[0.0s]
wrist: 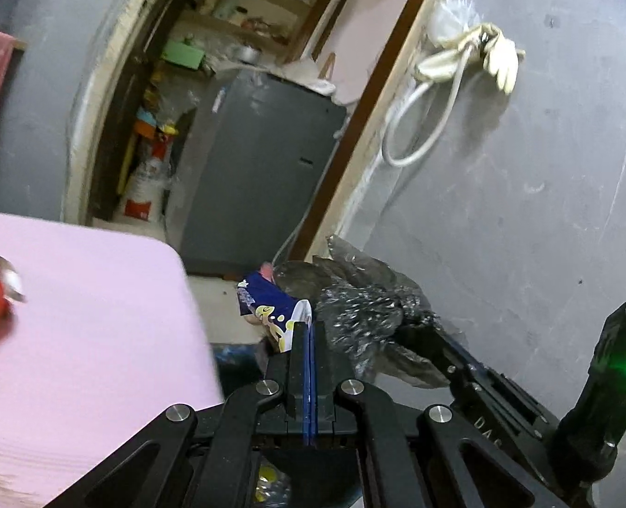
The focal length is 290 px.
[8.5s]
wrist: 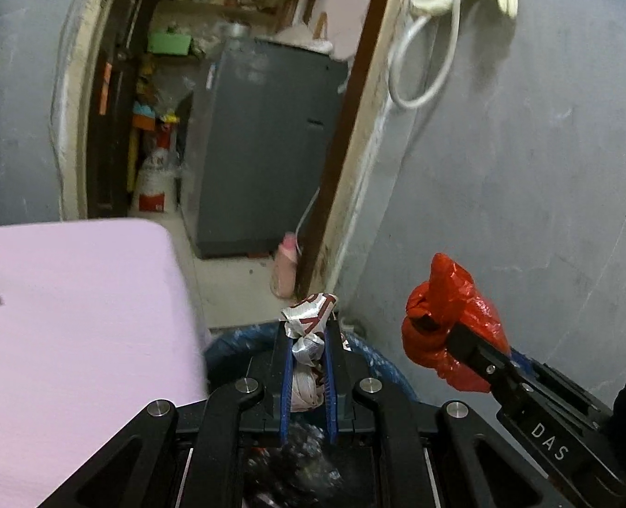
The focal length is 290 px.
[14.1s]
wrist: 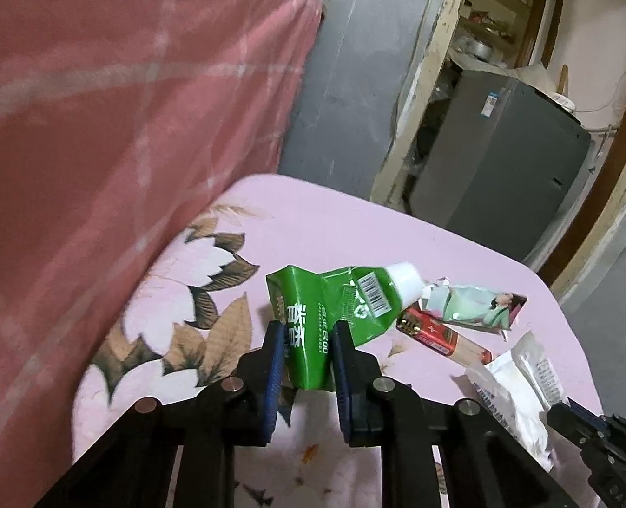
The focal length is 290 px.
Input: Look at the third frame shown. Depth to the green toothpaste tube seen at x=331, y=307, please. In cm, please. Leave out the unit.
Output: 13.9
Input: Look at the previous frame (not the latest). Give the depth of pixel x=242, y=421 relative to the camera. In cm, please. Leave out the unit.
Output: 6.3
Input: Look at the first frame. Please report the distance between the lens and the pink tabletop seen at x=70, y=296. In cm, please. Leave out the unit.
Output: 18.7
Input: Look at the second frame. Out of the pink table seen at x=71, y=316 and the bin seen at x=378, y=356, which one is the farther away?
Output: bin
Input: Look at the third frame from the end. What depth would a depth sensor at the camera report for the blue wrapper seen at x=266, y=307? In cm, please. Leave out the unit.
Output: 16.0
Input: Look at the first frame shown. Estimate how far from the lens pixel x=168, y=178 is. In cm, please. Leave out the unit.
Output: 135.0
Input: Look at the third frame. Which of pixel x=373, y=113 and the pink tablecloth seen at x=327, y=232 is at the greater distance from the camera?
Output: pixel x=373, y=113
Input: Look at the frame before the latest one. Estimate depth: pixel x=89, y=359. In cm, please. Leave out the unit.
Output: 12.6
